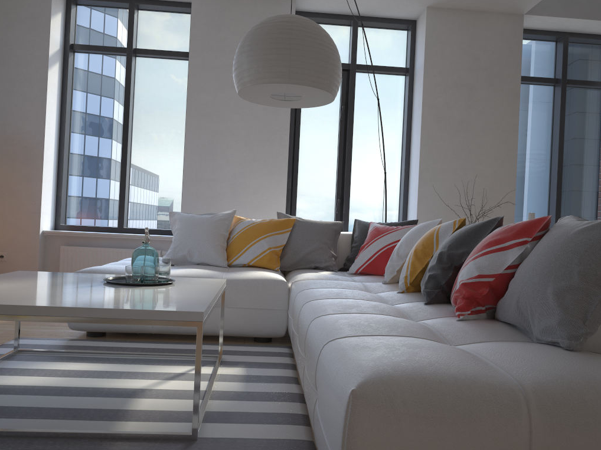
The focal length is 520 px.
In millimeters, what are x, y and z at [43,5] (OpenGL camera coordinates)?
(-2416, 2069, -4930)

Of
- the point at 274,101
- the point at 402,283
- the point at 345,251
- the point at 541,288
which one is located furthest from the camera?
the point at 345,251

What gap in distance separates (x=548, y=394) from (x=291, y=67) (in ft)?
6.35

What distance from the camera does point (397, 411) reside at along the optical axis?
1.12 meters

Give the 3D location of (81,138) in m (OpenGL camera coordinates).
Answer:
(-2.27, 0.90, -5.41)

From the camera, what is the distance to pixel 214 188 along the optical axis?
5.04 m

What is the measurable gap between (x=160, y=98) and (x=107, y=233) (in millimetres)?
1520

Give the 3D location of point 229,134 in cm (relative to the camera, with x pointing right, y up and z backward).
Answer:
(-69, 88, -505)

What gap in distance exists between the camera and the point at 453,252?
2340 mm

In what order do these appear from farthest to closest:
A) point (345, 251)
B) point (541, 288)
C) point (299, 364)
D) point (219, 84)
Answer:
point (219, 84), point (345, 251), point (299, 364), point (541, 288)

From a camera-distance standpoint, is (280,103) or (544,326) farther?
(280,103)

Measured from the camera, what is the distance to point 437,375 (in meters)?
1.19

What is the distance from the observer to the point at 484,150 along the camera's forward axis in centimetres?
524

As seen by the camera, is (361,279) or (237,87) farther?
(361,279)

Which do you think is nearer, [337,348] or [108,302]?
[337,348]

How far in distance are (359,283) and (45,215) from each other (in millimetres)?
3439

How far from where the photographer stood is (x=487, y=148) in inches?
206

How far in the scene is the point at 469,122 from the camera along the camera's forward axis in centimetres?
522

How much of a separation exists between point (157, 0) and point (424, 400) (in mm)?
5276

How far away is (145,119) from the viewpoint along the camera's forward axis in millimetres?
5453

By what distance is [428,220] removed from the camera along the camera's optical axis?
519 centimetres

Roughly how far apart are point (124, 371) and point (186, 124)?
303cm

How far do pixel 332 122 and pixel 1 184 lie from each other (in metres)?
3.29
